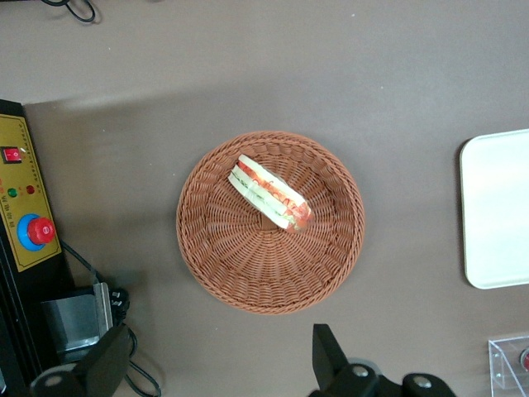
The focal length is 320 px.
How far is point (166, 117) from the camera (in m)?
0.530
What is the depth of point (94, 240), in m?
0.561
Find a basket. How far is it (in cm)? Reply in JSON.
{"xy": [248, 273], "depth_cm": 55.4}
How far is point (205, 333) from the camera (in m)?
0.584
